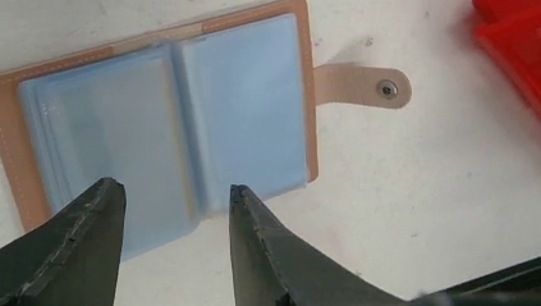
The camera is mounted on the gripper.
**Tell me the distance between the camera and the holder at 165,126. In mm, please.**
254 millimetres

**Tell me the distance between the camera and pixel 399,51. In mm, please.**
332 millimetres

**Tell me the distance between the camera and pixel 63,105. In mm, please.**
223 millimetres

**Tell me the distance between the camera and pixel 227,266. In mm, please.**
319 millimetres

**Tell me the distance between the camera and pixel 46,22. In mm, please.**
218 millimetres

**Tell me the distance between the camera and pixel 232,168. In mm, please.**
285 millimetres

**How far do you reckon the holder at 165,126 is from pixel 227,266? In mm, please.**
103 millimetres

